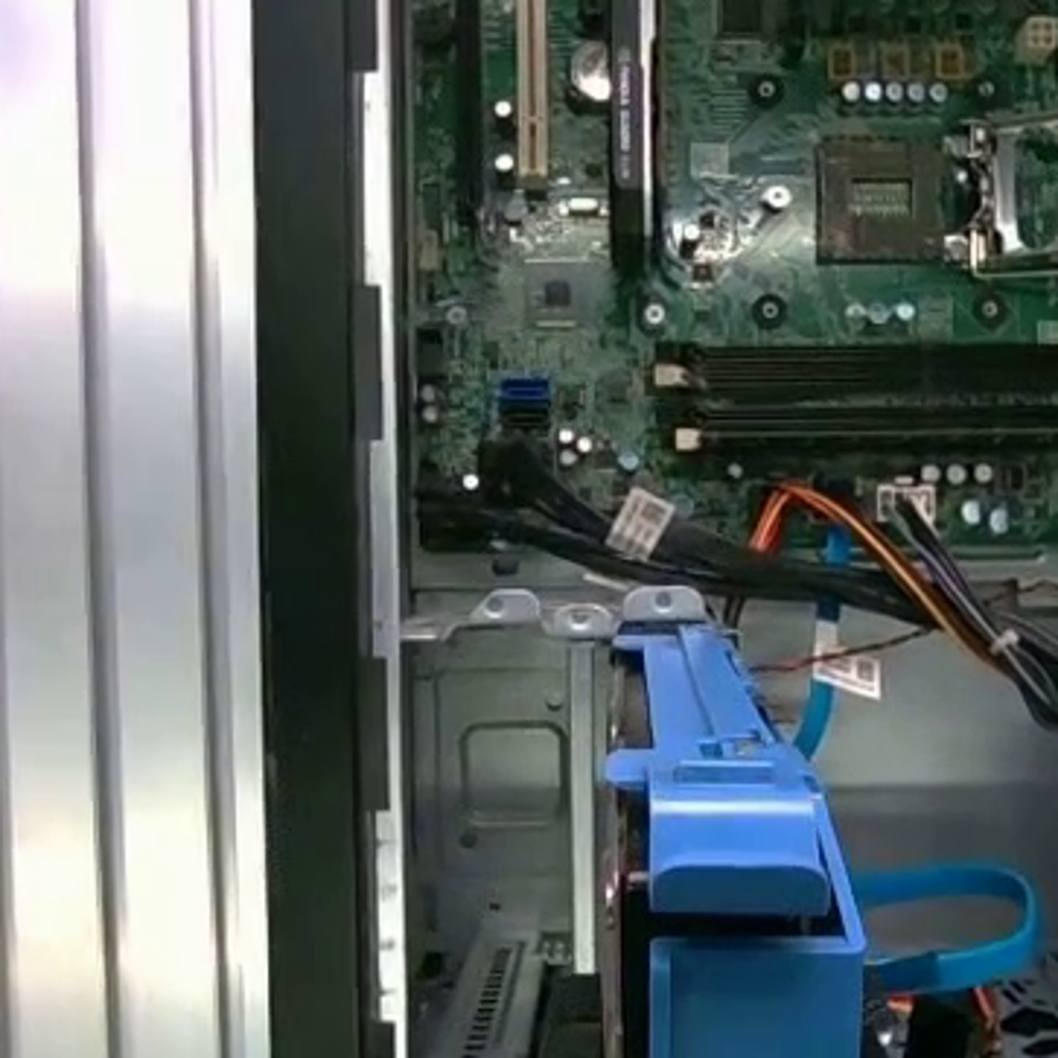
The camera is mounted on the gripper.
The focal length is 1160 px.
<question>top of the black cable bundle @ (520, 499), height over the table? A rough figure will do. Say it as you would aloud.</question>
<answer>eight centimetres</answer>
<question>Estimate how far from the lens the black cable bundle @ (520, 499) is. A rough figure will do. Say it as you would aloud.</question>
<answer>thirty-five centimetres</answer>
